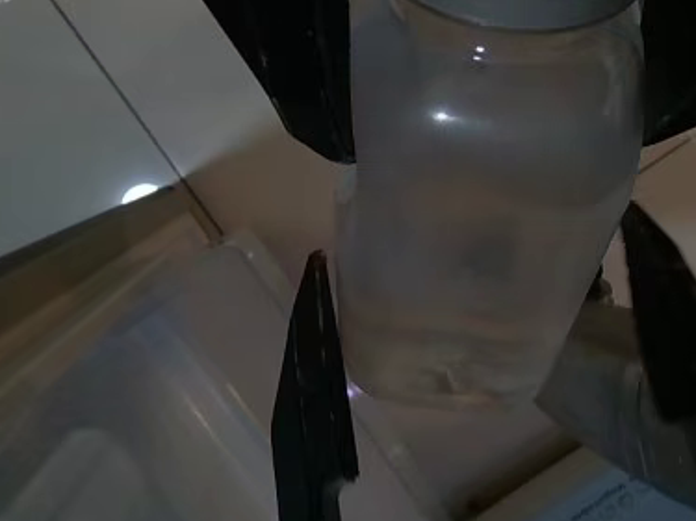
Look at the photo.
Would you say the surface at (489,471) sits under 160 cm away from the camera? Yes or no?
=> Yes.
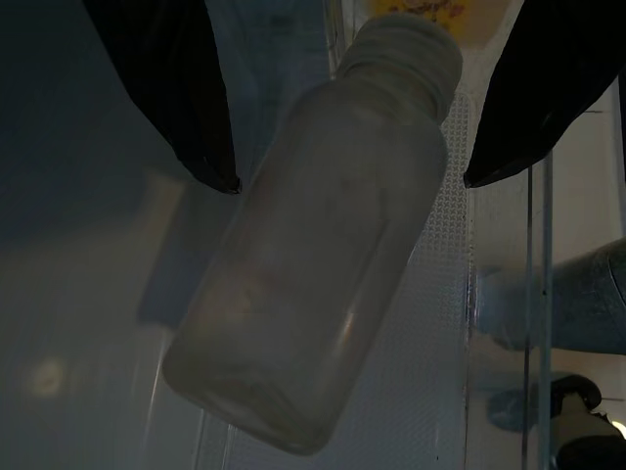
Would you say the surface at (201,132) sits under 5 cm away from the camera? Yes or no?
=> No.
